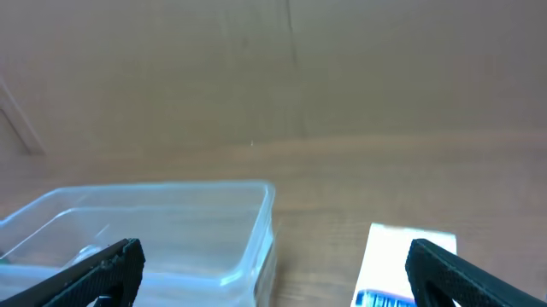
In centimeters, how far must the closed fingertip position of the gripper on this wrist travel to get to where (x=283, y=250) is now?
26.5

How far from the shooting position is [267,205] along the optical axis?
26.7 cm

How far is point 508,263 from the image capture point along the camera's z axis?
0.277 m

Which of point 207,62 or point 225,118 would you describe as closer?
point 207,62

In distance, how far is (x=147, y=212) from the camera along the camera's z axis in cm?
35.7

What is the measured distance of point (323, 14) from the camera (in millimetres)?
513

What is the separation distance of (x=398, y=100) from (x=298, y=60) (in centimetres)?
21.6

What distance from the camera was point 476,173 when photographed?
0.416 m

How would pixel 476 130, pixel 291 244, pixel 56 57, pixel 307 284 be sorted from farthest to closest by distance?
pixel 56 57 → pixel 476 130 → pixel 291 244 → pixel 307 284

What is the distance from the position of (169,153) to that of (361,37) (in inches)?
20.11

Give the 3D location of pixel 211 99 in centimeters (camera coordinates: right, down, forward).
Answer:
(-13.8, -12.3, 64.5)

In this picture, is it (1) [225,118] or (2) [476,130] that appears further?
(1) [225,118]

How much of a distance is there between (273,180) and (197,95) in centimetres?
29.8

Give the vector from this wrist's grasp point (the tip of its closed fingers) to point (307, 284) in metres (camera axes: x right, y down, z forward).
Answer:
(0.039, 0.107, 0.200)

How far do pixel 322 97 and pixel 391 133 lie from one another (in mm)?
165

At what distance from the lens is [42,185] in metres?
0.651

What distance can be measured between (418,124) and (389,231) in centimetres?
35.6

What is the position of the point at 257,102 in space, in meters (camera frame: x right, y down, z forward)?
(-0.030, -0.112, 0.625)

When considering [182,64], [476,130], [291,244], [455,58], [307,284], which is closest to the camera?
[307,284]

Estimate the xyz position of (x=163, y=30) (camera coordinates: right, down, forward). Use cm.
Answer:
(-23.1, -26.3, 59.2)

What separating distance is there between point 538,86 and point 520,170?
203mm

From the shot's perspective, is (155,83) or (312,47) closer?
(312,47)

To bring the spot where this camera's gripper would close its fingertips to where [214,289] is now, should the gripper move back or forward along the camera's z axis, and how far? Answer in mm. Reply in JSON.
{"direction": "forward", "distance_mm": 107}

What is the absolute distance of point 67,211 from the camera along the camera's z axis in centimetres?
37.8

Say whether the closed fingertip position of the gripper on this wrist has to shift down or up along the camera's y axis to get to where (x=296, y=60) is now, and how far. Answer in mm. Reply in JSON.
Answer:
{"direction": "up", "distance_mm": 222}

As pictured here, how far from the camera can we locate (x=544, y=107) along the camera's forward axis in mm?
504

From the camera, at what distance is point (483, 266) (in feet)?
0.915
